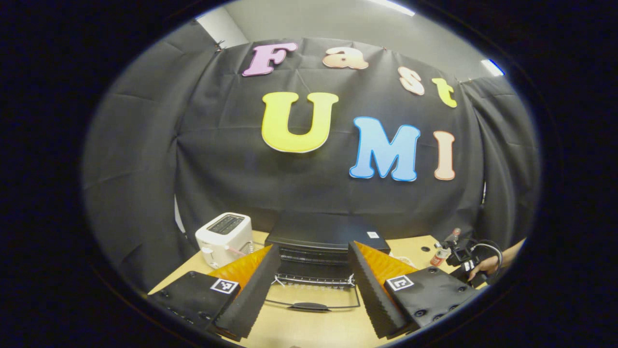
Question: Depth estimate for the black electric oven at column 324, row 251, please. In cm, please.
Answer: 35.4 cm

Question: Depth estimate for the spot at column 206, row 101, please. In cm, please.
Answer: 62.0 cm

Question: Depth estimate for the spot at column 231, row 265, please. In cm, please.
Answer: 9.1 cm

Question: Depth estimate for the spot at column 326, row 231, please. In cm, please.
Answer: 43.7 cm

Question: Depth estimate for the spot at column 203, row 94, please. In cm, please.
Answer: 60.8 cm

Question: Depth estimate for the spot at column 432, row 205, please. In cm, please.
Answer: 63.1 cm

